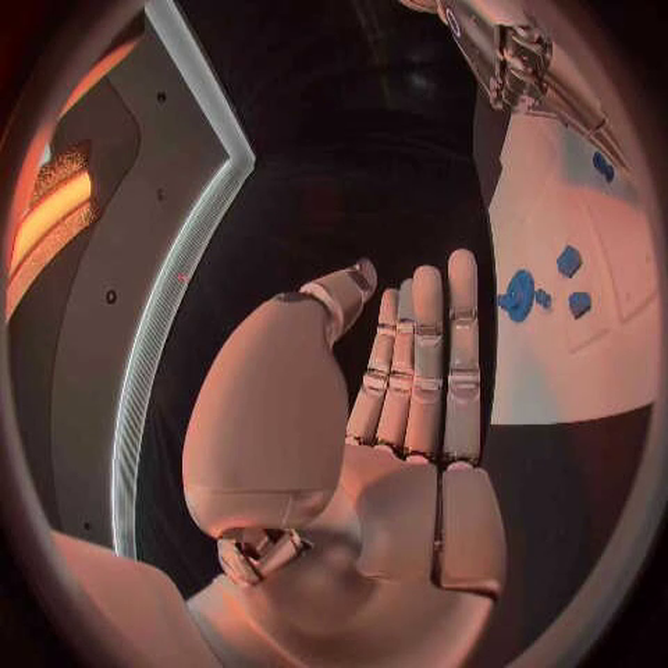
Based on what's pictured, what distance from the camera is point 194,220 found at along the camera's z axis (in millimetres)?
1205

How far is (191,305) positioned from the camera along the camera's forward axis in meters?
1.142

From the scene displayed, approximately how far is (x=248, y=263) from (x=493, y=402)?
3.838 feet

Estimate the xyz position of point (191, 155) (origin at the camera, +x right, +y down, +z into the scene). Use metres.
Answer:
(-1.252, -1.243, 1.072)

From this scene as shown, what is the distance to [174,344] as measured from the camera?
110.5 centimetres

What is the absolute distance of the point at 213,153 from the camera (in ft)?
4.036

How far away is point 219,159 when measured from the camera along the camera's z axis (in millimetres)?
1285

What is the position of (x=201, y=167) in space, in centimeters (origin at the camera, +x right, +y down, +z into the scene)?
(-118.6, -117.5, 117.2)

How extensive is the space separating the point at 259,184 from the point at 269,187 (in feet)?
0.587

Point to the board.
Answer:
[557,350]

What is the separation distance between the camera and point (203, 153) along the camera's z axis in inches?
45.62

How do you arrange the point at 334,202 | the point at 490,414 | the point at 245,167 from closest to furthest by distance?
the point at 490,414, the point at 334,202, the point at 245,167

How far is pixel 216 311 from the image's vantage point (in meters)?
1.010

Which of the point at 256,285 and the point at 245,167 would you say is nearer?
the point at 256,285

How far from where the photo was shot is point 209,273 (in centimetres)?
115.7

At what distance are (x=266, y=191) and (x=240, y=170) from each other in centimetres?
68.3

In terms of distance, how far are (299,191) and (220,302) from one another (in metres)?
0.720
